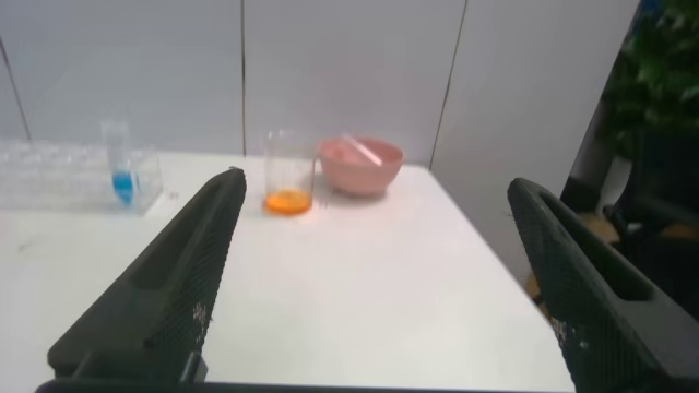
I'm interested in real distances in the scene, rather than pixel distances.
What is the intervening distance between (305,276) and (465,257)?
8.56 inches

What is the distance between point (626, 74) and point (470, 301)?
243.8 centimetres

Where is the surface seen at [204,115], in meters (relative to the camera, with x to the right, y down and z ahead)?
(-0.275, -0.165, 0.684)

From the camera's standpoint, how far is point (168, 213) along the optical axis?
0.500 meters

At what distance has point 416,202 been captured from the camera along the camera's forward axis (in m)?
0.609

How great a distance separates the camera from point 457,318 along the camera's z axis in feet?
1.209

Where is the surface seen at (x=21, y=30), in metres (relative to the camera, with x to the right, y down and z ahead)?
(-0.546, -0.286, 0.590)

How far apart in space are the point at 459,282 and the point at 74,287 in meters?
0.416

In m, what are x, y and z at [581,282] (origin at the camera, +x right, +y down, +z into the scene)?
(0.055, 0.019, 0.082)

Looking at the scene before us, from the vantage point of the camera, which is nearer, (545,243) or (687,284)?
(545,243)

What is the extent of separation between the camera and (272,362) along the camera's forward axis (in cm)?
30.0

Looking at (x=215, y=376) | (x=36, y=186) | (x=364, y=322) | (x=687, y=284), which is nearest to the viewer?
(x=215, y=376)

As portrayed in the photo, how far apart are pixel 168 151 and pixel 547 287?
749 mm

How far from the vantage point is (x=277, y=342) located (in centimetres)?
31.9

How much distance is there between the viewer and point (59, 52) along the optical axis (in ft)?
2.002

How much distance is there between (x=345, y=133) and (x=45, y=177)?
19.53 inches

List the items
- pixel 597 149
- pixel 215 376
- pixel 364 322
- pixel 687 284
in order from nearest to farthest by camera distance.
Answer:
pixel 215 376
pixel 364 322
pixel 687 284
pixel 597 149

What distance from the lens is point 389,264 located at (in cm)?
44.2

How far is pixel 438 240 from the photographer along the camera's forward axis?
0.504 meters

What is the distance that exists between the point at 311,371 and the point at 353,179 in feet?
1.052

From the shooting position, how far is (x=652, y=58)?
198.1 cm

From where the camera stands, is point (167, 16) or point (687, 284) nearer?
point (167, 16)

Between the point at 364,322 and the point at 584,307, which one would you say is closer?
the point at 584,307
